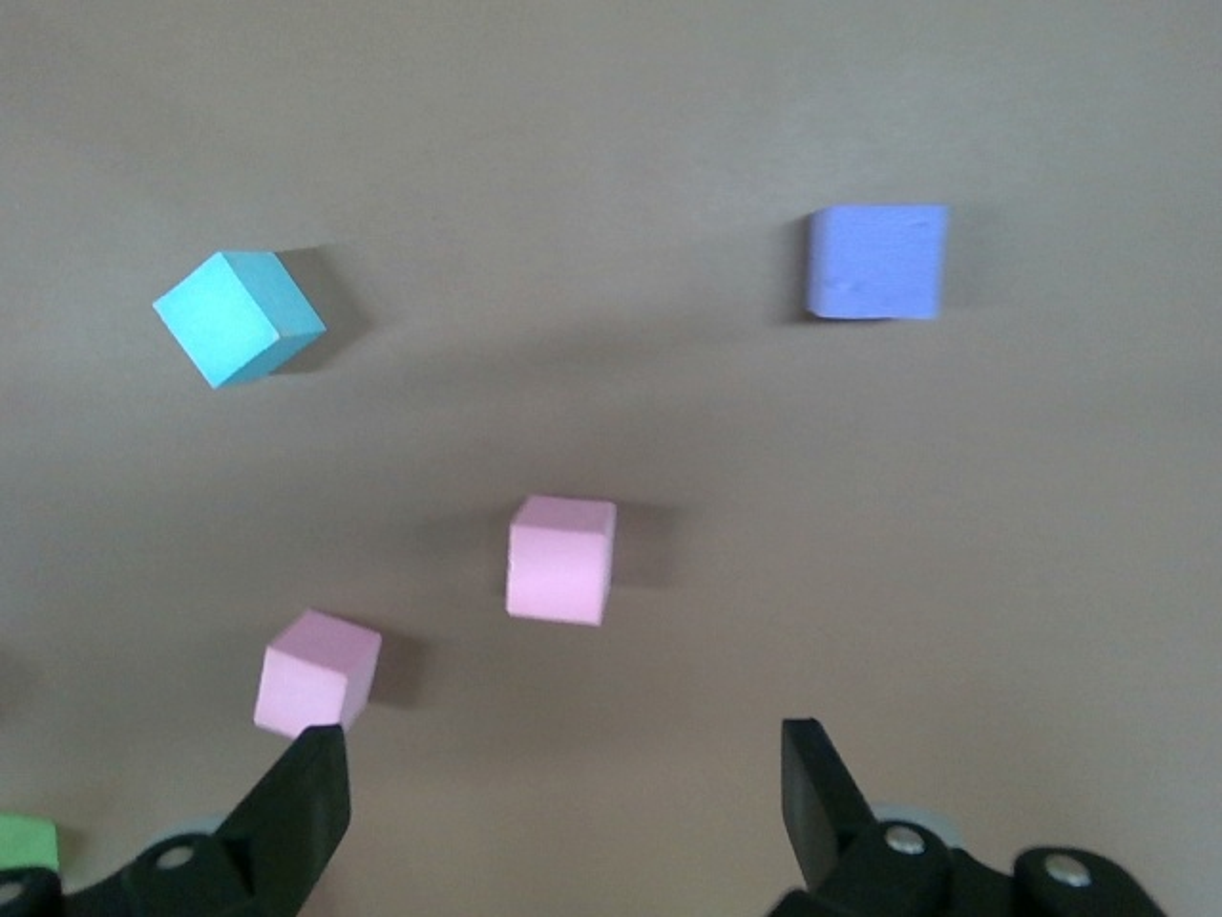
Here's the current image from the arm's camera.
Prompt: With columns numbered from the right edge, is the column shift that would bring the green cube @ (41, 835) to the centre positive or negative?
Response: Negative

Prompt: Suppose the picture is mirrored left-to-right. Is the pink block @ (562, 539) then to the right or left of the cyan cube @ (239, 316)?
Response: Left

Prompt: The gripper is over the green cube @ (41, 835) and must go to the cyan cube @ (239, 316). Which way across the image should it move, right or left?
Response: Right

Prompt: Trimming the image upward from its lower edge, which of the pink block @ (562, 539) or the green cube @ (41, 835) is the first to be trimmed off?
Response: The green cube

